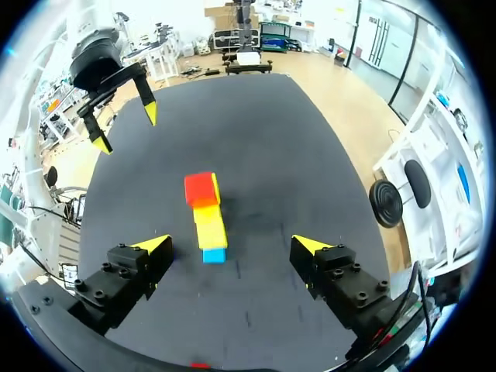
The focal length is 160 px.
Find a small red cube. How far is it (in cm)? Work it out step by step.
Location: (200, 195)
Edges: (196, 173), (203, 206)
Apparent span = √((203 - 196)² + (206 - 173)²) = 34 px
Physical span ≈ 3.7 cm
Depth = focal length × physical span / apparent span = 160 × 3.7 / 34 = 17.4 cm
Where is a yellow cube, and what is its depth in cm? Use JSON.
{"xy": [212, 238], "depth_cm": 16.9}
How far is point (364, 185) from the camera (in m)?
1.098
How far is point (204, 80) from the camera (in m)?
0.517
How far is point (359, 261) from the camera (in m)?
0.211
